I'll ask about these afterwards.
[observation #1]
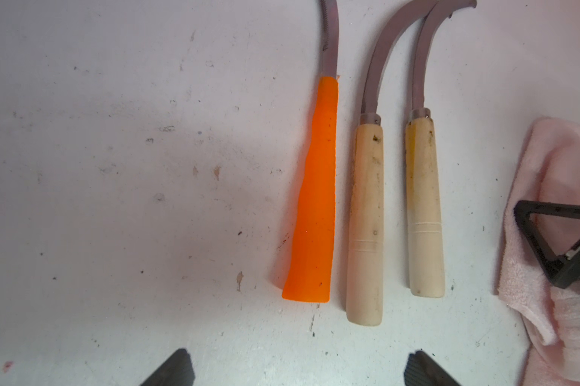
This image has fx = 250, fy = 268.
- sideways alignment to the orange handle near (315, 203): 1.2cm to the right.
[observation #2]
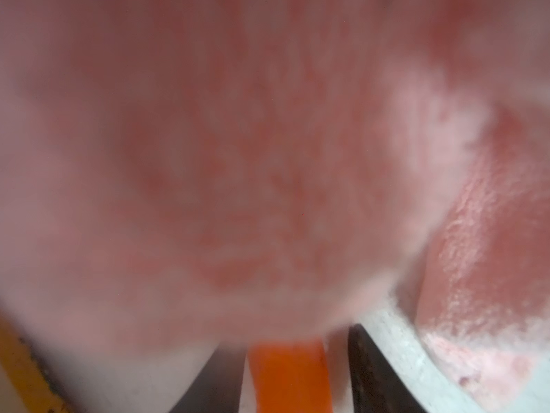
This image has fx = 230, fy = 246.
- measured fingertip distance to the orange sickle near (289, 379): 1.4cm.
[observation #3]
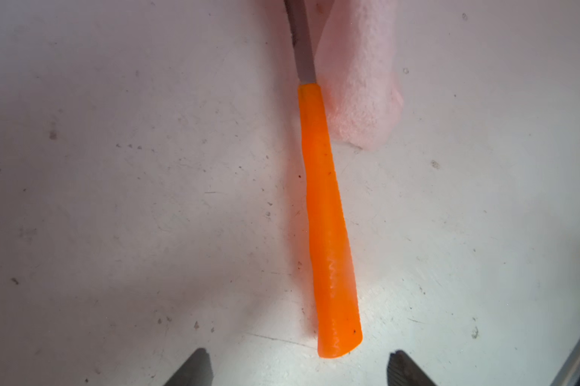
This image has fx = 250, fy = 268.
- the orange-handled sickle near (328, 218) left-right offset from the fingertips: 1.8cm to the right.
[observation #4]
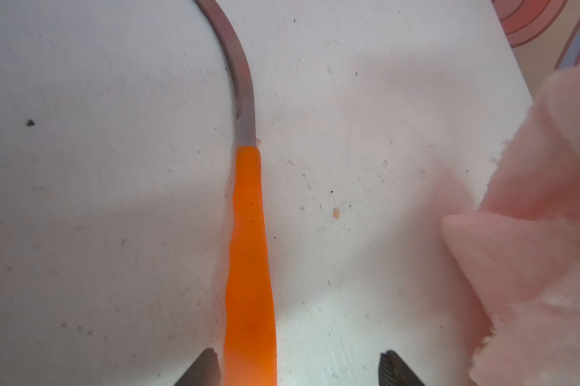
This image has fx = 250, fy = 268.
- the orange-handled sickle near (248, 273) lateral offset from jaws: 2.7cm to the left.
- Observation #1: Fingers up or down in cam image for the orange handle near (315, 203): Up.
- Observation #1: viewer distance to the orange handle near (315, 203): 16.1cm.
